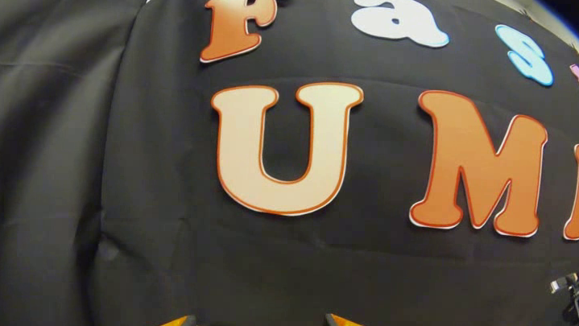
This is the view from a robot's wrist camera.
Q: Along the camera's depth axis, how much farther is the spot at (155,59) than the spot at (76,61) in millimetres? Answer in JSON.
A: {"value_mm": 174}
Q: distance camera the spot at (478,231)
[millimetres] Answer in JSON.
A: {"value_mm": 439}
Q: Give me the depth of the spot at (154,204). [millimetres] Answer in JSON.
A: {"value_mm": 561}
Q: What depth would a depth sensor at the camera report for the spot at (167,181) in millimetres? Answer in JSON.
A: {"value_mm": 594}
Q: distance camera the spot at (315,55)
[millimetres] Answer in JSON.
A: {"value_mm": 555}
